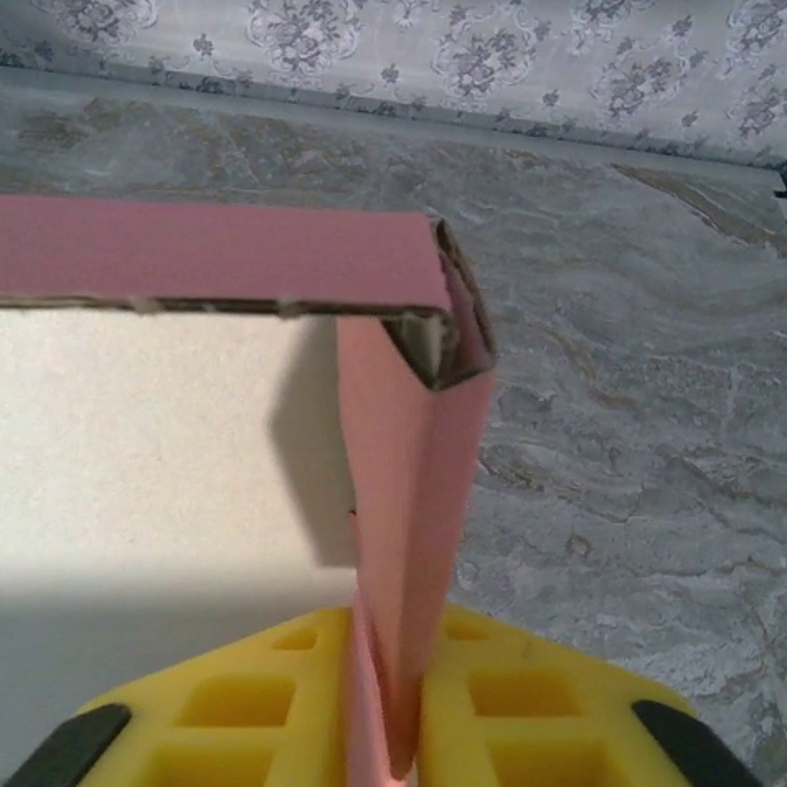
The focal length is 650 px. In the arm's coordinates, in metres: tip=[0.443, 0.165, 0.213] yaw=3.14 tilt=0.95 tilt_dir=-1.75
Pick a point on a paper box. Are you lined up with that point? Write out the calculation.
Paper box: at (103, 482)
Spot straight below the gripper: (276, 697)
Offset right in the picture: about -0.045 m
Offset up in the picture: about 0.025 m
Picture right, in the arm's axes = (cos(yaw), sin(yaw)) = (cos(3.14), sin(3.14)) = (-1.000, 0.002)
Picture up, in the arm's axes = (-sin(yaw), cos(yaw)) = (-0.002, -1.000)
Move = offset right * picture right + offset up * picture up = -0.045 * (-1.000, 0.002) + 0.025 * (-0.002, -1.000) = (0.045, -0.025) m
Target = tip + move = (0.443, 0.165) + (0.045, -0.025) = (0.488, 0.140) m
Length of the move = sqrt(0.045^2 + (-0.025)^2) = 0.051 m
Lined up (within 0.02 m)? 0.051 >= 0.02, so no
